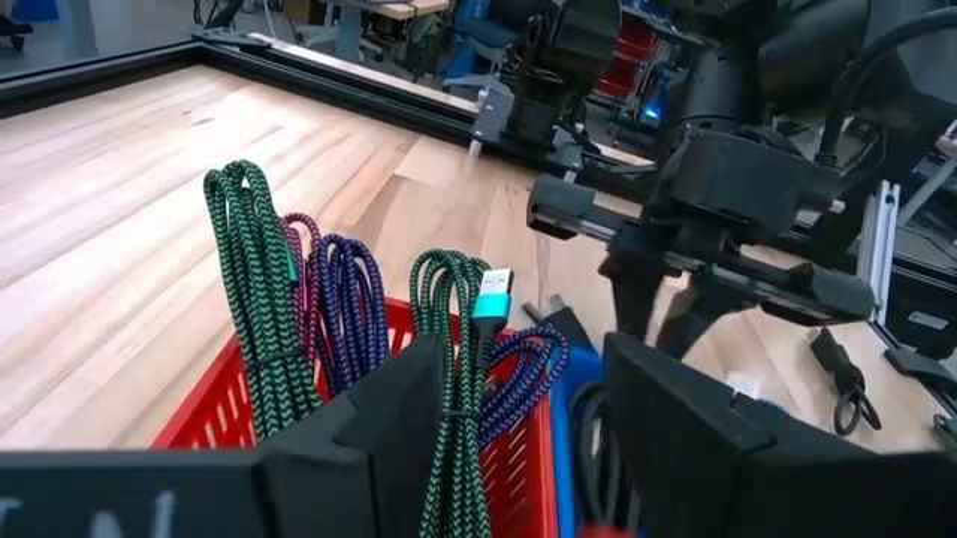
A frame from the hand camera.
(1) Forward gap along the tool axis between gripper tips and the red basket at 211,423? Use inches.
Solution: around 1.1 inches
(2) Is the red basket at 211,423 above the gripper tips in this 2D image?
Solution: no
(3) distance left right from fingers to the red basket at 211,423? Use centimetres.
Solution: 9.4 centimetres left
